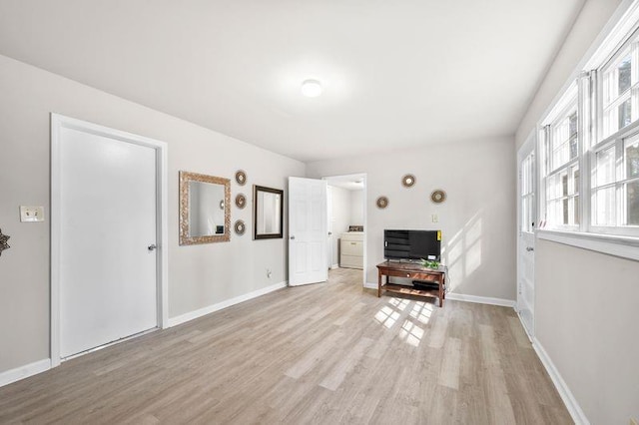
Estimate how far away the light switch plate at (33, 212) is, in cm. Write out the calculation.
Endpoints: (19, 213), (44, 213)
True span ≈ 19.4 cm
Span in the image = 44 - 19 = 25 px
Focal length ≈ 270 px
Distance from the camera = focal length × true span / span in the image = 270 × 19.4 / 25 = 209.5 cm
